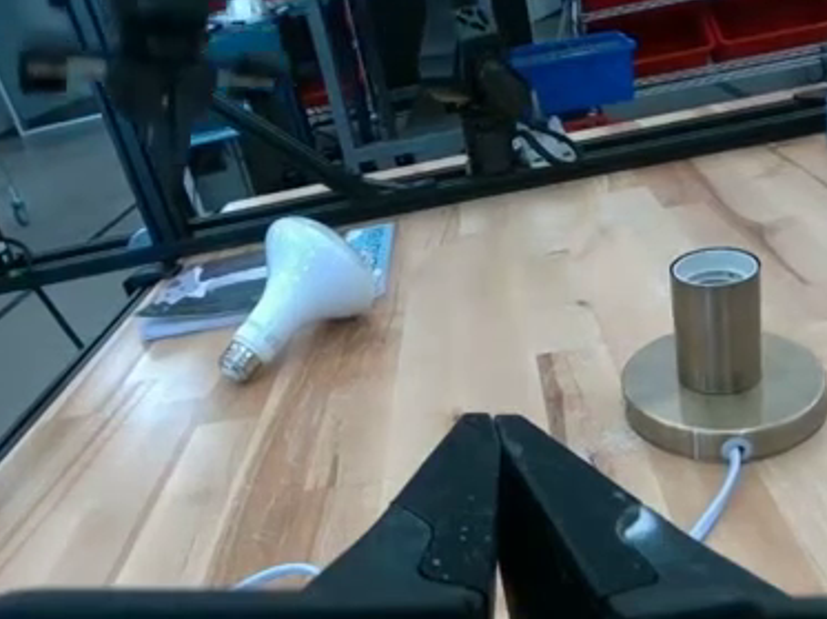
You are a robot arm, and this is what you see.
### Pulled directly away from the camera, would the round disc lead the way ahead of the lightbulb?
No

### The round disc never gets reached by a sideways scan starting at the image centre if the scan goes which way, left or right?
Left

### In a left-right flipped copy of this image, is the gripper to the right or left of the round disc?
Right

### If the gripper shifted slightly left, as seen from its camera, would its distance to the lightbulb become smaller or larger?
Smaller

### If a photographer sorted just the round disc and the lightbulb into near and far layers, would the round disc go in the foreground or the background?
The foreground

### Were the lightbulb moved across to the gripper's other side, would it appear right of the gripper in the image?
Yes

